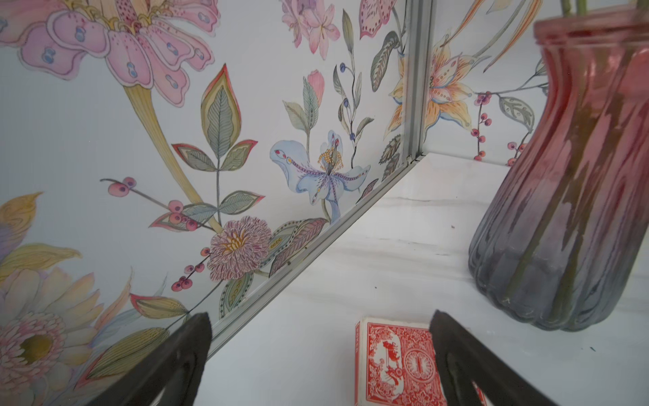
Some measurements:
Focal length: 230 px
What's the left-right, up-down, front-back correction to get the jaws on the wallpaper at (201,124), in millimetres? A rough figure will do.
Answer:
left 125 millimeters, up 45 millimeters, forward 183 millimeters
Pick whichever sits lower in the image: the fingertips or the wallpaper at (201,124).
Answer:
the fingertips
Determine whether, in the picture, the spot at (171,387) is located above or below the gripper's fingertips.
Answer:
below
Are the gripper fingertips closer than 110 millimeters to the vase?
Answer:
nope
